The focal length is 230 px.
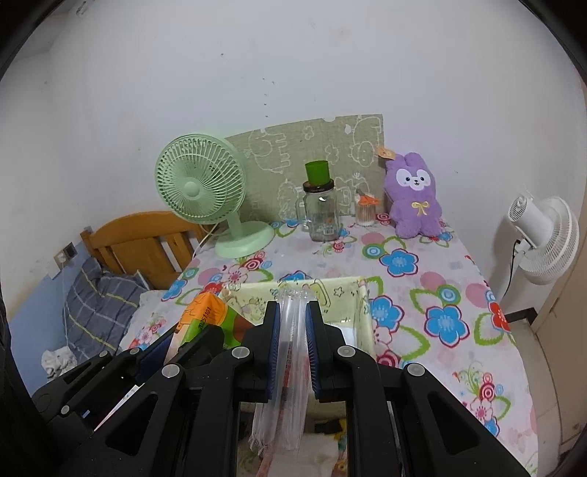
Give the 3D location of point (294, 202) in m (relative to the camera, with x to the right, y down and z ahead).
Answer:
(0.006, -0.144, 0.661)

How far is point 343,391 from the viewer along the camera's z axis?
66 mm

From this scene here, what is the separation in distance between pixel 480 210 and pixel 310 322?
30.14 inches

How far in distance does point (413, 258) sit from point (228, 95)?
624mm

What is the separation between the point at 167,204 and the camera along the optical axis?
47.6 cm

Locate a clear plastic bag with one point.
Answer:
(292,352)

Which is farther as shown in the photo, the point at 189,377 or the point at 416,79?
the point at 416,79

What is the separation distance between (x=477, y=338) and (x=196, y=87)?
34.13 inches

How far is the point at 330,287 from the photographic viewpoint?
0.287 metres

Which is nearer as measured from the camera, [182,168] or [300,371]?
[300,371]

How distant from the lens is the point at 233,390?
61 millimetres

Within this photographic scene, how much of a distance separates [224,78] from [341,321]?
653 mm

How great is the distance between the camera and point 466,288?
0.321m

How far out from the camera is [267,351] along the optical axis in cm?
8.0

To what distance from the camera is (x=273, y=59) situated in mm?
427

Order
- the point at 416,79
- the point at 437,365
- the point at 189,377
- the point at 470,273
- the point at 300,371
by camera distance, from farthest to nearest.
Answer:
1. the point at 416,79
2. the point at 470,273
3. the point at 437,365
4. the point at 300,371
5. the point at 189,377

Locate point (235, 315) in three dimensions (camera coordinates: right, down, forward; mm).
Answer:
(-39, 44, 149)

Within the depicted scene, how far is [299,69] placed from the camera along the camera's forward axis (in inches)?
17.22
